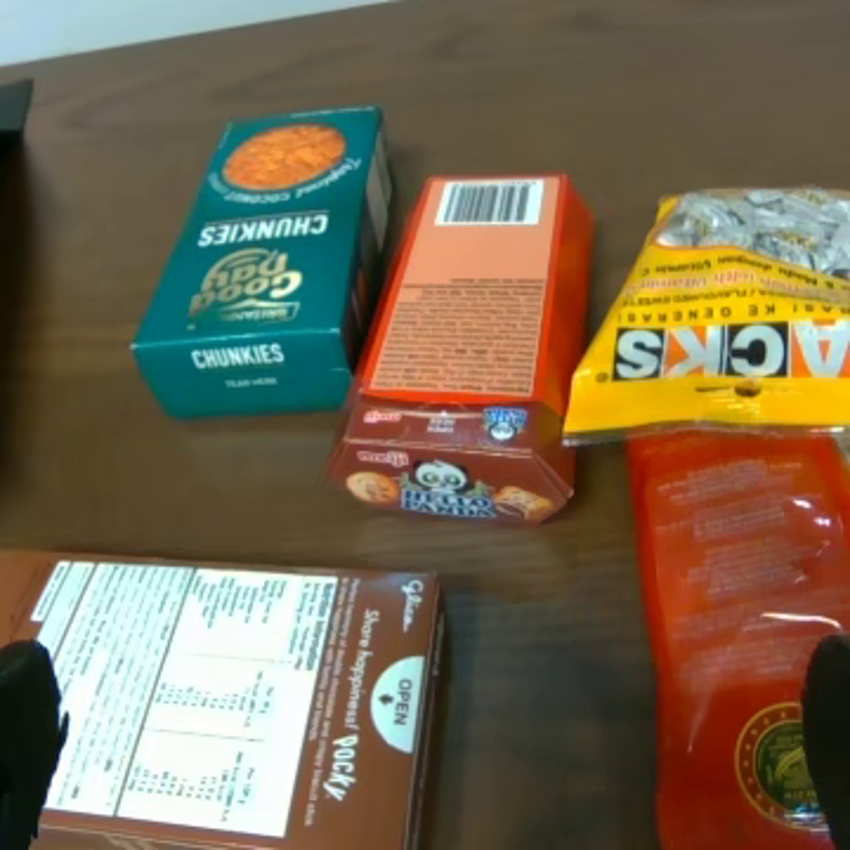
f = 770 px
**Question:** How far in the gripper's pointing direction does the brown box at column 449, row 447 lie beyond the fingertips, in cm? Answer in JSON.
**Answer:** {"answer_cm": 13.7}

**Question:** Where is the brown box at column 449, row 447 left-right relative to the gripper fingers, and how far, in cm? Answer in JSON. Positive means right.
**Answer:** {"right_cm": 0.9}

